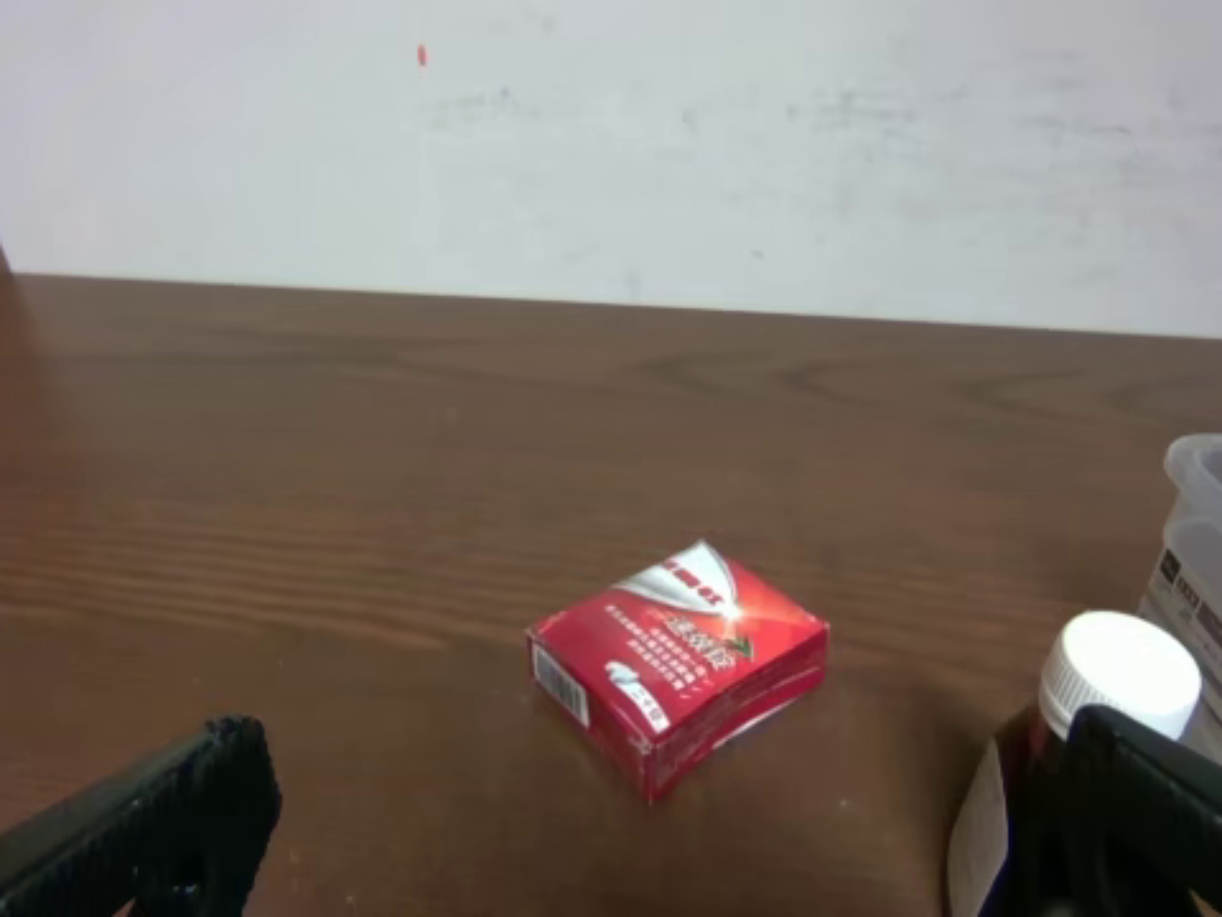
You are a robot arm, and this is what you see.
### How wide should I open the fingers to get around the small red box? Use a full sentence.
Side to side, the width of the small red box is about 8.5 cm.

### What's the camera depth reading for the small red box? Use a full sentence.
The distance between the lens and the small red box is 28.0 cm.

